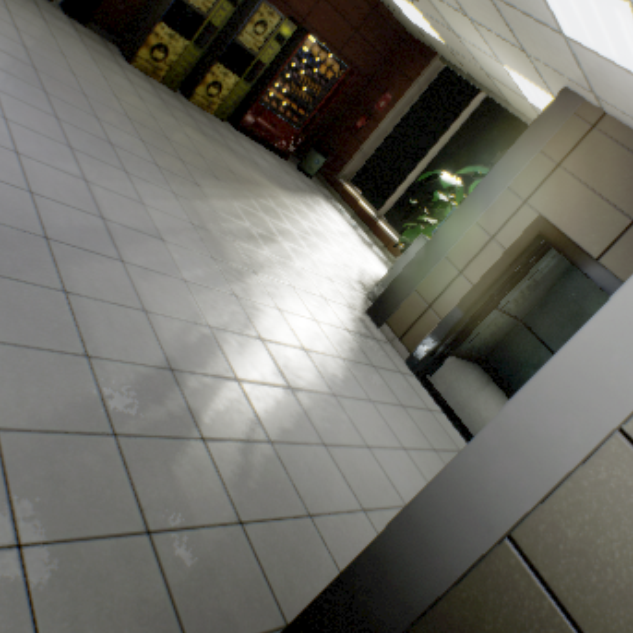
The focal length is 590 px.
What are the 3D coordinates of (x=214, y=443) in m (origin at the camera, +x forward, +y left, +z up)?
(3.26, 0.51, -0.65)

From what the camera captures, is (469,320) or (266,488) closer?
(266,488)

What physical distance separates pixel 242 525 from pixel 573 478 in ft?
5.43

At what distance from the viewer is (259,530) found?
2.97 metres

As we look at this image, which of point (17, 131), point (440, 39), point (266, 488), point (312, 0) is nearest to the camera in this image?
point (266, 488)

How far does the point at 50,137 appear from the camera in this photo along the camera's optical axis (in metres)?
4.86

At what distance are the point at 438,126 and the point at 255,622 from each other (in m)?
9.34

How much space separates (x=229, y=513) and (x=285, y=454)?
2.31 feet

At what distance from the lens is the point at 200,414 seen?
3372 millimetres

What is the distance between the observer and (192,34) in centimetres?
848

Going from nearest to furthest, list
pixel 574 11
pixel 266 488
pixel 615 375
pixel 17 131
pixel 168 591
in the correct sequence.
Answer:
1. pixel 615 375
2. pixel 168 591
3. pixel 266 488
4. pixel 574 11
5. pixel 17 131

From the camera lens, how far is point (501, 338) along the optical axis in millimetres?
8314

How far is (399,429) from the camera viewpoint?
4.94 metres

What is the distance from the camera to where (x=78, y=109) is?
5748mm

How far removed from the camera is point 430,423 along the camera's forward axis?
5.49 m

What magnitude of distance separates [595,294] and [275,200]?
14.9ft

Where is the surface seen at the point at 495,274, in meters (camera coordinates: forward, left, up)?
(5.85, -1.85, 0.44)

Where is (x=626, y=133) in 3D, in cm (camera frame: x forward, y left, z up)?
(526, -301, 177)

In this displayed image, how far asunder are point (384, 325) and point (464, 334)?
0.90 meters

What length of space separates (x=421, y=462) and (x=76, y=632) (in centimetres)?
308

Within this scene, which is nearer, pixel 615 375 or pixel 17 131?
pixel 615 375

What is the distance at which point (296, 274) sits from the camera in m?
6.24

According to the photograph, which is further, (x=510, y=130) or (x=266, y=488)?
(x=510, y=130)
